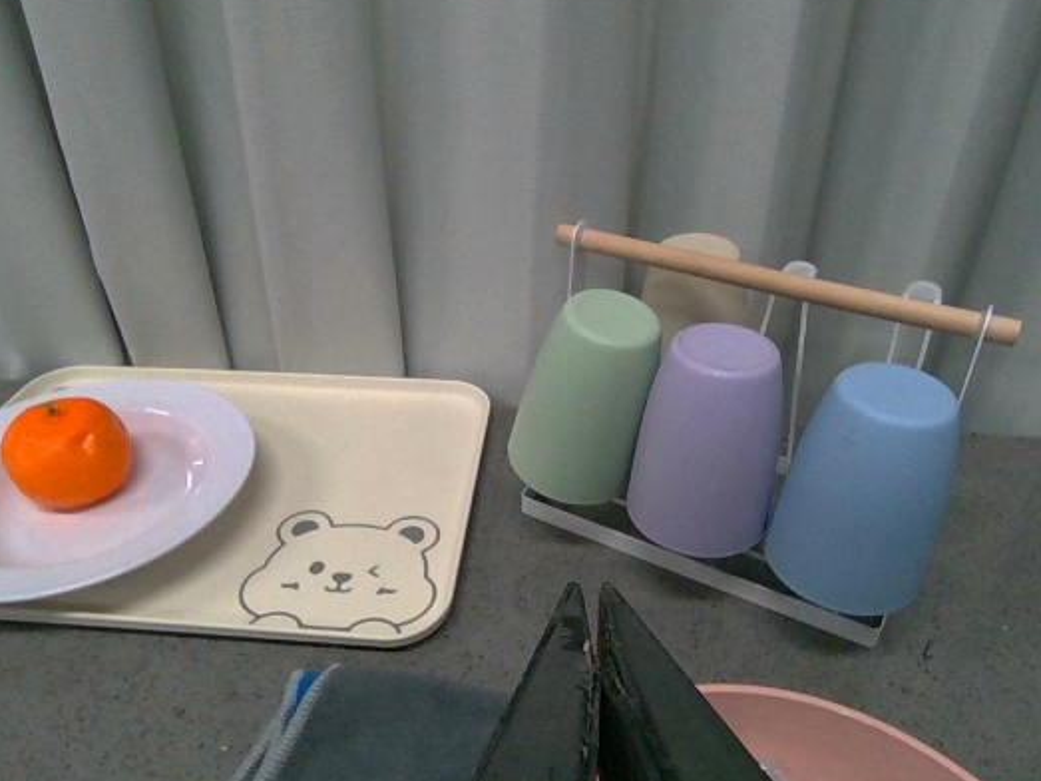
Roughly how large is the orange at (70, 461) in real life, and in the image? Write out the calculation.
Real size ~ 7.1 cm
Opposite edges: (50, 402), (85, 506)
Size in pixels = sqrt((85 - 50)**2 + (506 - 402)**2) = 110 px
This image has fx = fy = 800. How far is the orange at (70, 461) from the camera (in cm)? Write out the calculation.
Depth = focal length * real size / size in pixels = 800 * 7.1 / 110 = 51.6 cm
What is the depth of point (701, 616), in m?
0.453
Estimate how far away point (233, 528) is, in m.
0.513
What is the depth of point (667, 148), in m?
0.553
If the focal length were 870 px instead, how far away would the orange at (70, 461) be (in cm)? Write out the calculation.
Depth = focal length * real size / size in pixels = 870 * 7.1 / 110 = 56.2 cm
